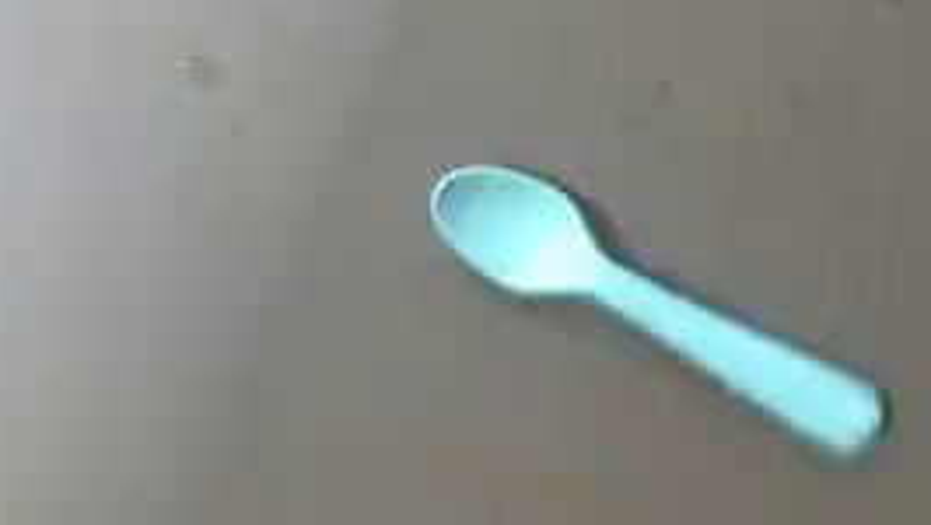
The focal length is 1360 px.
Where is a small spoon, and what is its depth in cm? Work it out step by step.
Location: (656, 306)
Opposite edges: (436, 189), (886, 417)
Size in the image = sqrt((886 - 436)^2 + (417 - 189)^2) = 504 px
Real size: about 15.2 cm
Distance from the camera = focal length * real size / size in the image = 1360 * 15.2 / 504 = 41.0 cm
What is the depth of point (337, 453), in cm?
42.1
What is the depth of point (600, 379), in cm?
41.3
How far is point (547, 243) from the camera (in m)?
0.405
